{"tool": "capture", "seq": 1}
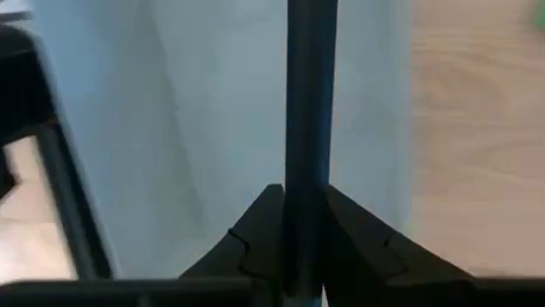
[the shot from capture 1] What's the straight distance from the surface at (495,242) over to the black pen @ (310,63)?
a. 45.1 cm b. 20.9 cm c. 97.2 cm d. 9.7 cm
b
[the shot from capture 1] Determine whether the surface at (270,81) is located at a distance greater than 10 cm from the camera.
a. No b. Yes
b
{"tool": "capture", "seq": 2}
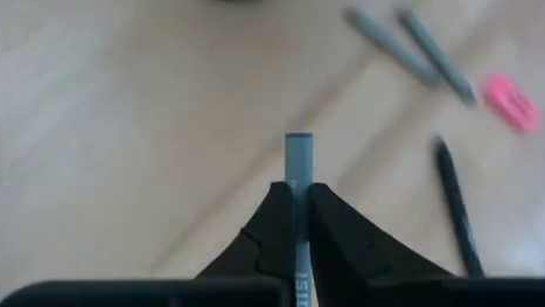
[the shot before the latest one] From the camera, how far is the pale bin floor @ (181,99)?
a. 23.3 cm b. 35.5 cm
a
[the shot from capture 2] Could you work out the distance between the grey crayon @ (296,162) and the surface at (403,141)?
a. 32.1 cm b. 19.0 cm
b
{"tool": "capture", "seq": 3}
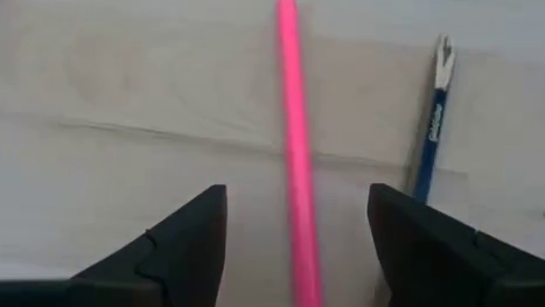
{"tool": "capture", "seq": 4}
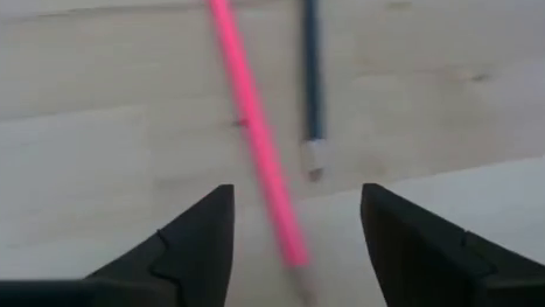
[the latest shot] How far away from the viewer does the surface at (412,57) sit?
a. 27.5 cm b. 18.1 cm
b
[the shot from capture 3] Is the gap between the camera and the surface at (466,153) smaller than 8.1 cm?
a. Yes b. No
b
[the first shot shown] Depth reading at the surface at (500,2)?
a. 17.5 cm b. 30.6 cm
a
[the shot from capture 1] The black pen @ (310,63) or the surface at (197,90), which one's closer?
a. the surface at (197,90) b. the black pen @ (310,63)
b
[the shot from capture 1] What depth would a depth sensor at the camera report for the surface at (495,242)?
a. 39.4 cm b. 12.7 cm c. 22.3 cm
c
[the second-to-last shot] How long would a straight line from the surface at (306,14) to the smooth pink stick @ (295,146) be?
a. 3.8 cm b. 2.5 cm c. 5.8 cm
c
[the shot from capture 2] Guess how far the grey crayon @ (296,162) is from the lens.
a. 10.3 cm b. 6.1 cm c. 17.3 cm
a
